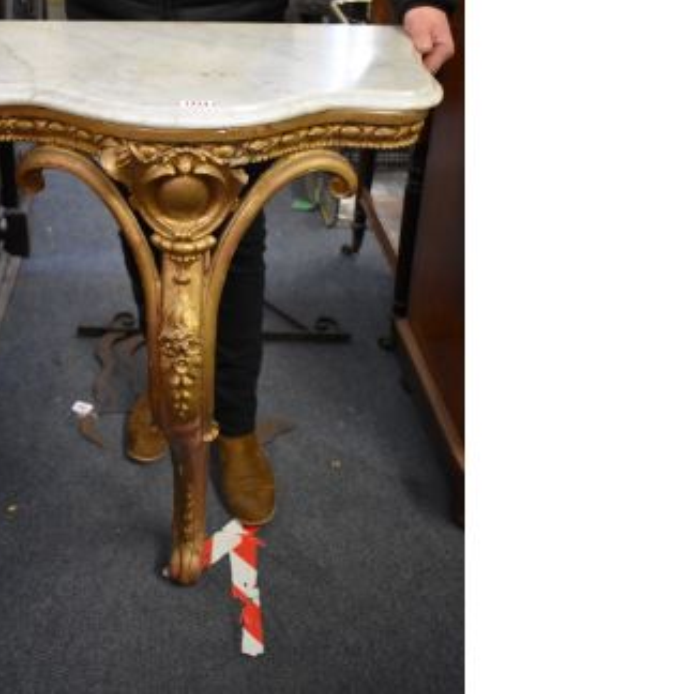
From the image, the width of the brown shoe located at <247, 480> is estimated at 0.09 m.
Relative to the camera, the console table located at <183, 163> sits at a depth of 1.81 m.
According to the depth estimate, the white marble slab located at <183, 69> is 1.88 m from the camera.
